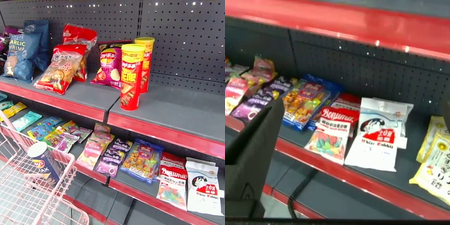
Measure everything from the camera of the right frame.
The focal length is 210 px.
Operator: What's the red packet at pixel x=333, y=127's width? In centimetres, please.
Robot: About 10cm, judging by the image.
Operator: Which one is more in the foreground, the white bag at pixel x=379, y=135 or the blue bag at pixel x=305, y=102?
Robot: the white bag
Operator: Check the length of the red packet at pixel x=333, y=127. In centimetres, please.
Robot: I'd say 16cm.
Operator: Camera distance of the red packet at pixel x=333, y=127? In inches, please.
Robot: Depth: 24in.
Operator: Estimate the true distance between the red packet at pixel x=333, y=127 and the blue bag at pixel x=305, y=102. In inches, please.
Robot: The distance is about 6in.
